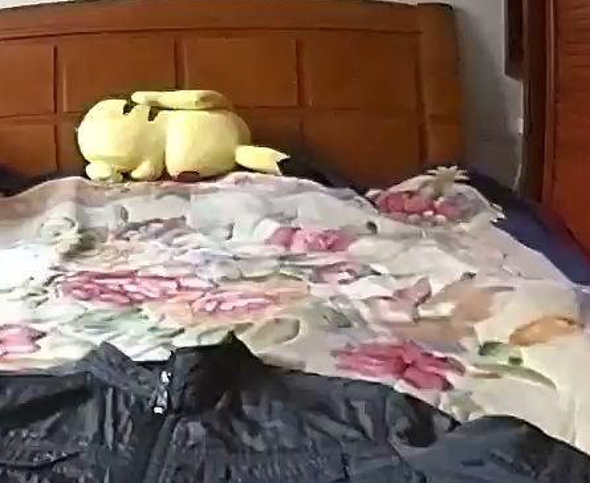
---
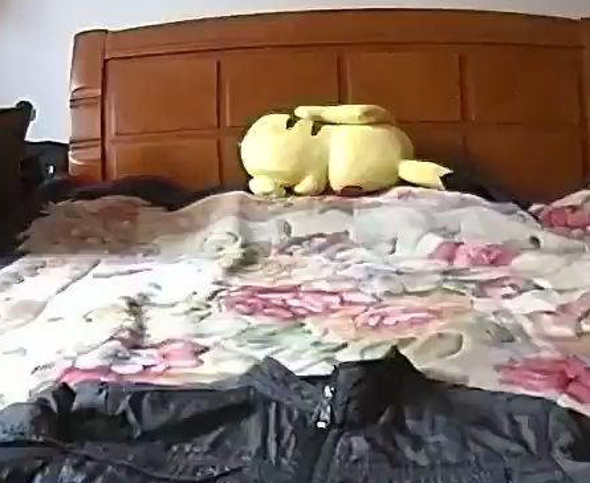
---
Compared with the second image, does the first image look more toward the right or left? right
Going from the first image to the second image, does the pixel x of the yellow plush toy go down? no
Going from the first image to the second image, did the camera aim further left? yes
